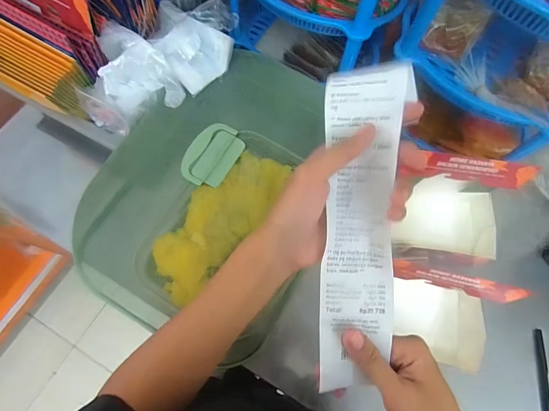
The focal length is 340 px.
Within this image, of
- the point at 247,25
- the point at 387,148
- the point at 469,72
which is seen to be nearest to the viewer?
the point at 387,148

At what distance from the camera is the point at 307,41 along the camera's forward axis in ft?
1.981

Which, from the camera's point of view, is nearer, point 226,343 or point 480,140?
point 226,343

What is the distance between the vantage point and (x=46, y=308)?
123.8 cm

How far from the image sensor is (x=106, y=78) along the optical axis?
1.583 ft

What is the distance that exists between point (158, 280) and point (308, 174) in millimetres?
365

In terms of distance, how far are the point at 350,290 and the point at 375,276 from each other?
23 millimetres

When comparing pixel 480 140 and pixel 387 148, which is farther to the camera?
pixel 480 140

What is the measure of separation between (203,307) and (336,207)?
0.131 meters

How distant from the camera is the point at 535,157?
589mm

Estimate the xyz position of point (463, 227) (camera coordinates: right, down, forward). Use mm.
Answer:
(321, 38, 576)

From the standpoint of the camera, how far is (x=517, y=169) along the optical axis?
0.446 meters

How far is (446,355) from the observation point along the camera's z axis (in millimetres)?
508

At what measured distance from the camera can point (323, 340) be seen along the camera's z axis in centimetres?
26.5

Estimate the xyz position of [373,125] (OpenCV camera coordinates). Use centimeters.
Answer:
(7.0, -5.7, 24.1)

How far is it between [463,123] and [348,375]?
49.8cm

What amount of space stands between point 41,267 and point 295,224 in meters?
1.223

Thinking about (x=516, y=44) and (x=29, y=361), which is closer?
(x=516, y=44)

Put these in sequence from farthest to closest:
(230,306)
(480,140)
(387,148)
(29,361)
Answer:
(29,361)
(480,140)
(230,306)
(387,148)

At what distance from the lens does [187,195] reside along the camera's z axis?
524 mm

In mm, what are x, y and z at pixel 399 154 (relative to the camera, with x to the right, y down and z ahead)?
(86, -35, 235)

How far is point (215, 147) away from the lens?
439 mm

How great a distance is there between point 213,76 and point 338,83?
279 millimetres
